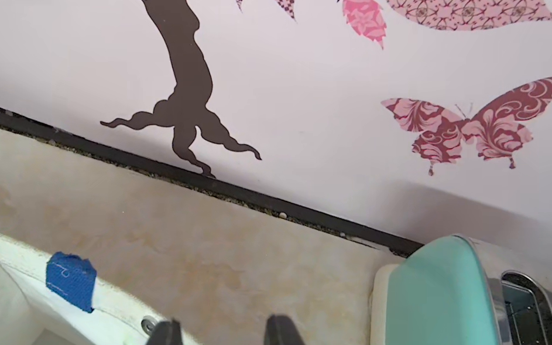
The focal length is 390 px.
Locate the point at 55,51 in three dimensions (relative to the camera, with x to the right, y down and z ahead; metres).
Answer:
(-0.303, -0.154, 0.490)

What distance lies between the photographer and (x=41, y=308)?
36.9cm

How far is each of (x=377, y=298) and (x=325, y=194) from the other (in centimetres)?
15.5

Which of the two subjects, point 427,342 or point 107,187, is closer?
point 427,342

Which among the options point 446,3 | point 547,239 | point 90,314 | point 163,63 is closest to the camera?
point 90,314

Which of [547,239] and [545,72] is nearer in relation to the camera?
[545,72]

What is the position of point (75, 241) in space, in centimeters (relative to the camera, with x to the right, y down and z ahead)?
(-27.0, 8.5, 50.9)

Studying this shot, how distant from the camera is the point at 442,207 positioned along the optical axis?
631mm

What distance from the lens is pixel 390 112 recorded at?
1.654 feet

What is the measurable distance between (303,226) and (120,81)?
33.1 centimetres

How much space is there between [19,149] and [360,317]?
534 mm

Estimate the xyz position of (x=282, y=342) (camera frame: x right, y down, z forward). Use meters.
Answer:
(0.000, 0.032, 0.087)

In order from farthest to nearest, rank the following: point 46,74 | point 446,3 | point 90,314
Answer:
1. point 46,74
2. point 446,3
3. point 90,314

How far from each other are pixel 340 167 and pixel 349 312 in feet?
0.592

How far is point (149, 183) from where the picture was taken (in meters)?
0.580

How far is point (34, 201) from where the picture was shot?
0.519 m

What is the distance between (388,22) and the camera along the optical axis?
0.409 meters

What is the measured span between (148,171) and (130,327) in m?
0.350

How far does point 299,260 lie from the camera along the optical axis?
22.79 inches

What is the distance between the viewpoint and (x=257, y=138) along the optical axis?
0.571 metres

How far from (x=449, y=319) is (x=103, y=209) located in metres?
0.430

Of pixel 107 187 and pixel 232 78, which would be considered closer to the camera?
pixel 232 78

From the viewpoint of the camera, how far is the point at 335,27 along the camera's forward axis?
16.54 inches
